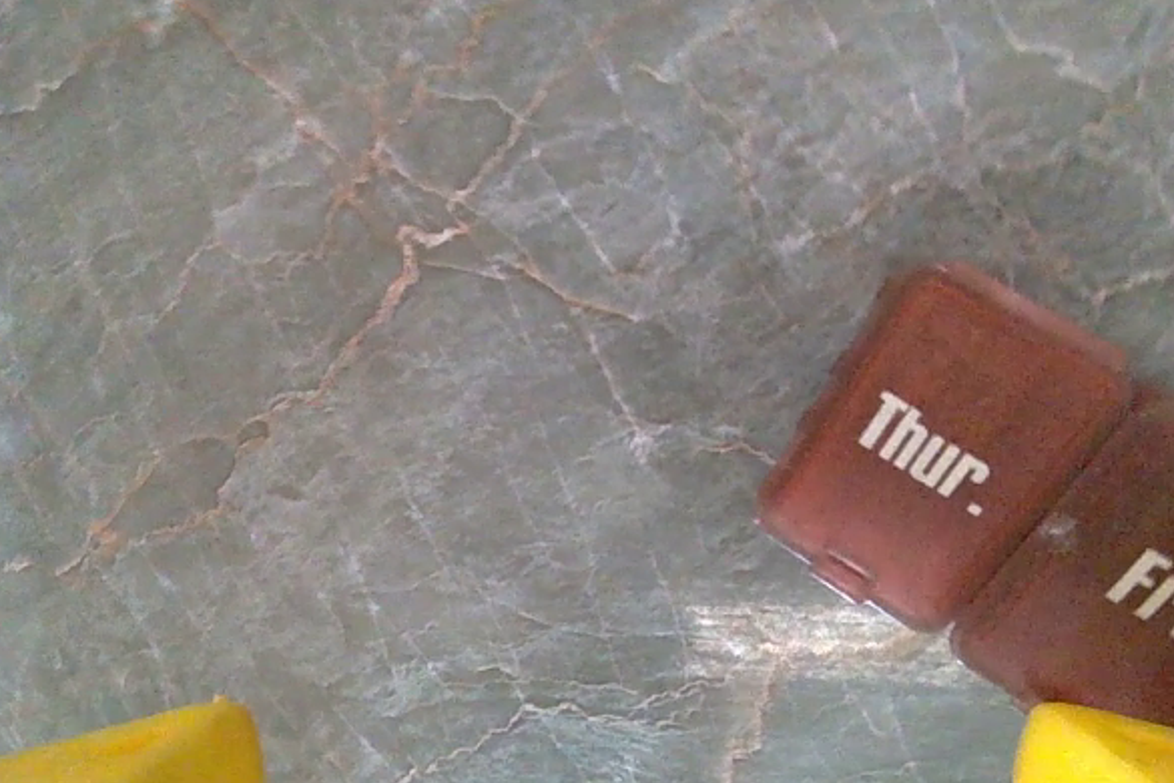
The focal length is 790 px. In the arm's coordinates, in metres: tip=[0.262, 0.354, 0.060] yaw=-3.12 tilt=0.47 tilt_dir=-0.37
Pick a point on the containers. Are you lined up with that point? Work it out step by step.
Containers: pixel (1000, 484)
Going straight down, the gripper lands at: (745, 599)
Gap right in the image ≈ 0.036 m
Gap up in the image ≈ 0.031 m
Image right, in the arm's axes = (cos(yaw), sin(yaw)) = (cos(-3.12), sin(-3.12)) = (-1.000, -0.022)
Image up, in the arm's axes = (-sin(yaw), cos(yaw)) = (0.022, -1.000)
Move = gap right × image right + gap up × image up = 0.036 × (-1.000, -0.022) + 0.031 × (0.022, -1.000) = (-0.035, -0.032) m
Target = tip + move = (0.262, 0.354) + (-0.035, -0.032) = (0.227, 0.322) m
Distance to move = √((-0.035)² + (-0.032)²) = 0.047 m
Lined up (within 0.02 m)? 0.047 ≥ 0.02, so no
